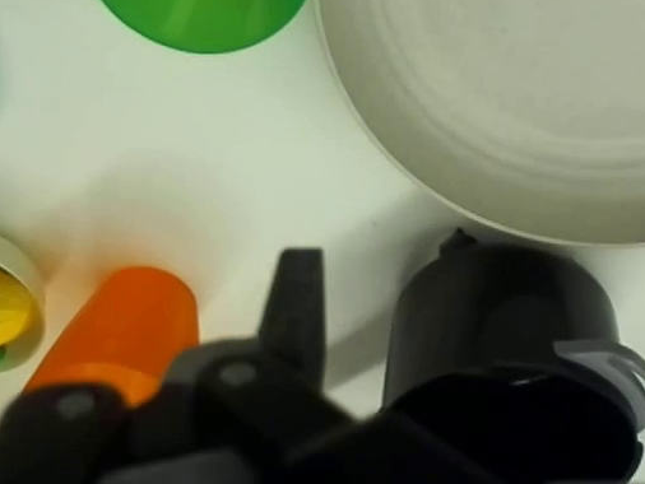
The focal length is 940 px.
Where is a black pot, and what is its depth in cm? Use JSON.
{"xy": [514, 376], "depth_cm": 37.7}
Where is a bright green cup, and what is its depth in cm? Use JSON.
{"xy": [202, 19], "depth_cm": 32.8}
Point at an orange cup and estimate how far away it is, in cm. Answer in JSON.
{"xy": [134, 327], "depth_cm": 42.3}
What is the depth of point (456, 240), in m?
0.45
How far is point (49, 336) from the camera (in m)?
0.49
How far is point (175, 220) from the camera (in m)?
0.45
